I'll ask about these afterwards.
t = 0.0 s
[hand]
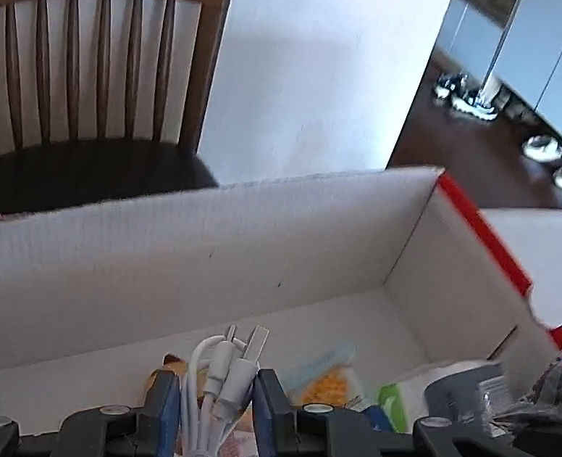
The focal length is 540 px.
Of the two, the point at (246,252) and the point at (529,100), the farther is the point at (529,100).
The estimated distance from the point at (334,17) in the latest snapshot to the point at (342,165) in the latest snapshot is 42 centimetres.
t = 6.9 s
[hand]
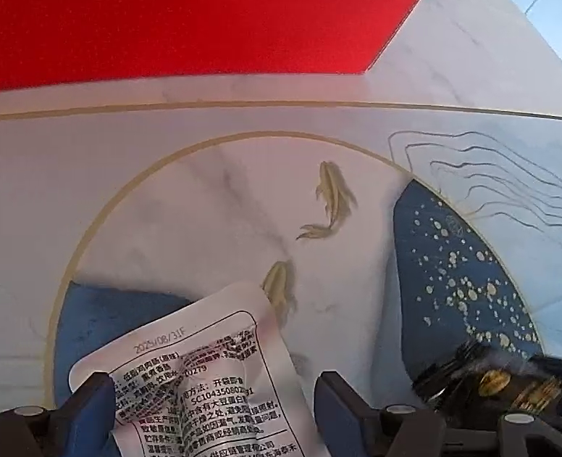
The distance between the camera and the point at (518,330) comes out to 27 centimetres.
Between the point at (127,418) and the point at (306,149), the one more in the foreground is the point at (127,418).
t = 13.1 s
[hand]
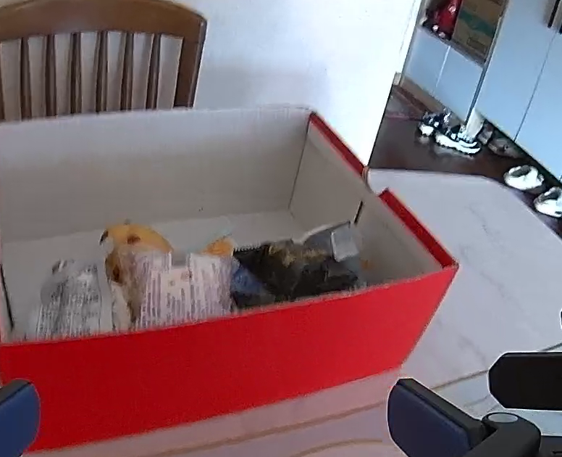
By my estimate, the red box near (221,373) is 29 centimetres from the camera.
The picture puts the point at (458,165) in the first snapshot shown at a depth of 214 centimetres.
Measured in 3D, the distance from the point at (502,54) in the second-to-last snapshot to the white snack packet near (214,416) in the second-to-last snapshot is 44 centimetres.
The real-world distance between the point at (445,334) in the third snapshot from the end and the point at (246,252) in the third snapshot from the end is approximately 14 centimetres.
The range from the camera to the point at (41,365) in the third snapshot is 23 centimetres.
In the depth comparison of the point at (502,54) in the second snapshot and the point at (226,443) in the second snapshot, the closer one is the point at (226,443) in the second snapshot.
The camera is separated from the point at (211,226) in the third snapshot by 49 centimetres.
